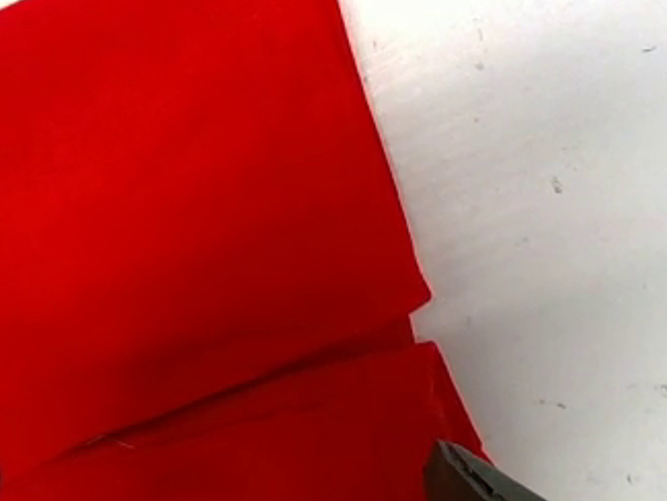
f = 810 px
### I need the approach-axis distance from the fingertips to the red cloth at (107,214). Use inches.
2.9 inches

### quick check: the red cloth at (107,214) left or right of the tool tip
Left

